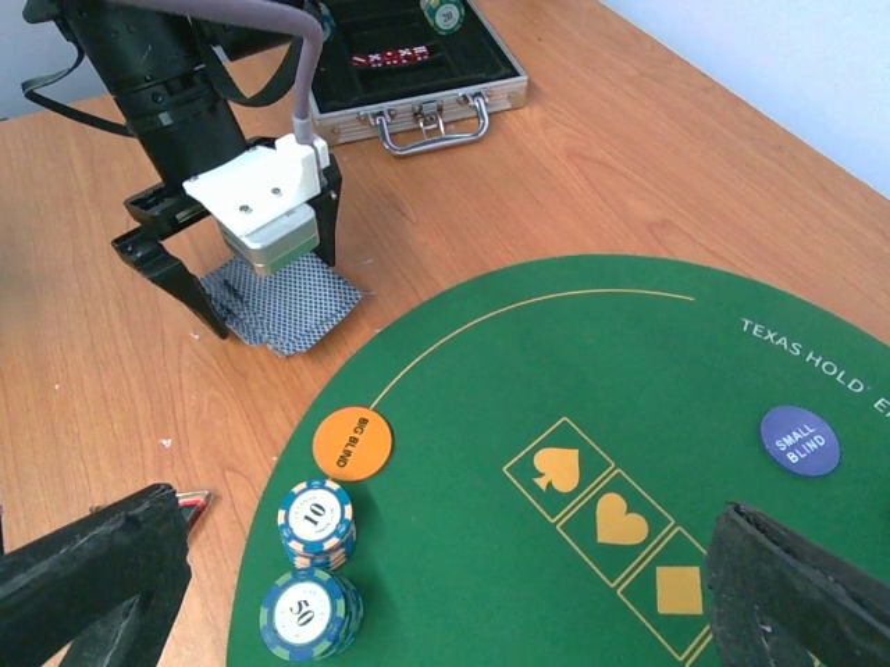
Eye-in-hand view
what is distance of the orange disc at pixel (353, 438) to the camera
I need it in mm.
That's 340mm.

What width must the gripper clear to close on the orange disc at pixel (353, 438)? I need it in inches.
roughly 1.9in

